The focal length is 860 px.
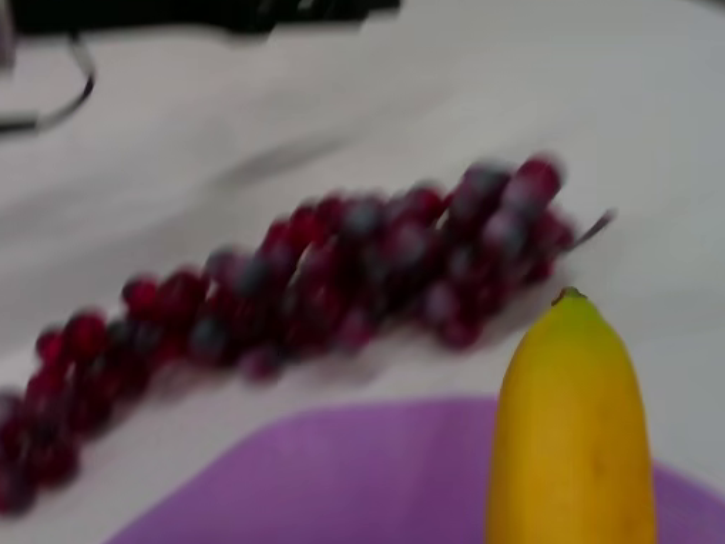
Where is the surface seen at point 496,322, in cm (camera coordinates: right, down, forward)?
(6.2, 2.3, 39.6)

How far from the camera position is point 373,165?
500 millimetres

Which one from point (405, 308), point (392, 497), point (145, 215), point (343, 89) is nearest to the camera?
point (392, 497)

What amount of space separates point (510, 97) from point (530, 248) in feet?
0.67

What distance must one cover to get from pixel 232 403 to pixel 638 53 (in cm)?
37.3

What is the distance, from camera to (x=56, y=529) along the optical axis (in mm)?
337

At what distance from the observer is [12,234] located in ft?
1.55

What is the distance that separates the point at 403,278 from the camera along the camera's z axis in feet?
1.22

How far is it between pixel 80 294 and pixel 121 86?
20.7 centimetres

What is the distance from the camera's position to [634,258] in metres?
0.43

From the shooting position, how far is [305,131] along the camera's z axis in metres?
0.53

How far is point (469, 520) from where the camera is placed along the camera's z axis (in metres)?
0.31

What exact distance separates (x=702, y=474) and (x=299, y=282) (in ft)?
0.58

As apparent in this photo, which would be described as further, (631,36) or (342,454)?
(631,36)

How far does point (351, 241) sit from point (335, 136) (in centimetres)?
17.9

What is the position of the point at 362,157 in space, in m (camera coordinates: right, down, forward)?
(0.000, -0.068, 0.508)

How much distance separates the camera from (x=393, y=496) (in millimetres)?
322

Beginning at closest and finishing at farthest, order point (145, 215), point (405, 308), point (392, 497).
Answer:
point (392, 497) < point (405, 308) < point (145, 215)

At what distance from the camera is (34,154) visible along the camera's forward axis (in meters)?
0.53

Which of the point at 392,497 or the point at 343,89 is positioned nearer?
the point at 392,497

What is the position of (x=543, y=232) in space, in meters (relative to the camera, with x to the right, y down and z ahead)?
(0.078, -0.017, 0.369)

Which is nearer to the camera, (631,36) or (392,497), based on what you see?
(392,497)

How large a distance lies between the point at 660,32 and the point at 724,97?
0.291 ft
